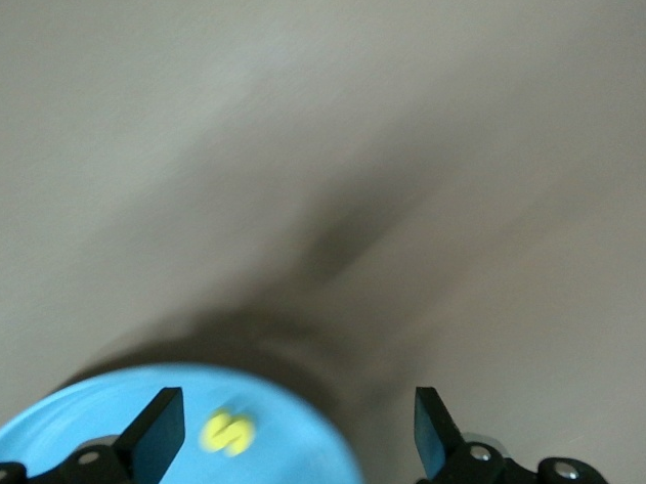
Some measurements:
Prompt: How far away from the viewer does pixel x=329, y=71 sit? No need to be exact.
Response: 18 centimeters

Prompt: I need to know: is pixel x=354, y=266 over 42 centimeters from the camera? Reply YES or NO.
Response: NO

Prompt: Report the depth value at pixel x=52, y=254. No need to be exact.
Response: 18 centimeters

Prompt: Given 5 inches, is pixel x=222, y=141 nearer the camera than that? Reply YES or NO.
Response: NO

